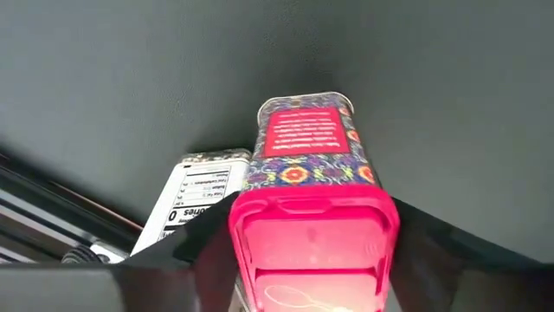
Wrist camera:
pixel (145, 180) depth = 17cm
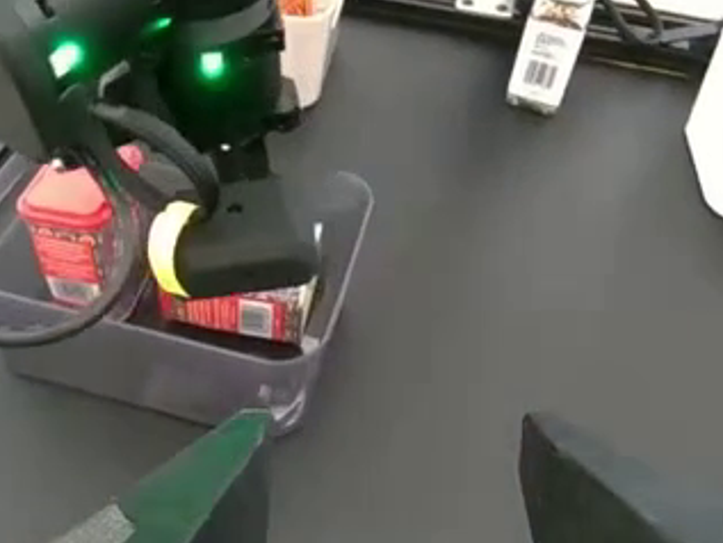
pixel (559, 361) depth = 44cm
